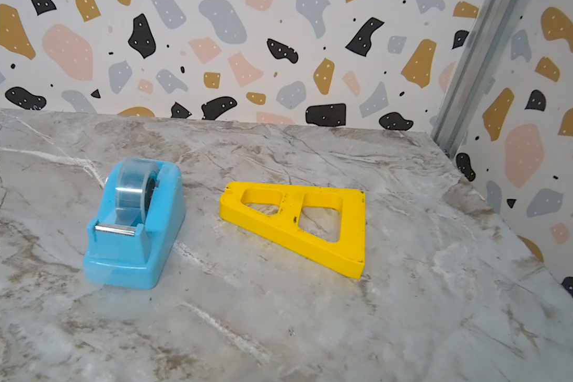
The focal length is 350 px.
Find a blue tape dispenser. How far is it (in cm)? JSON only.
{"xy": [132, 229], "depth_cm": 22.3}
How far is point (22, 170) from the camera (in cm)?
33.5
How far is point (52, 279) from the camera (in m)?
0.24
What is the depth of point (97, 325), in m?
0.22
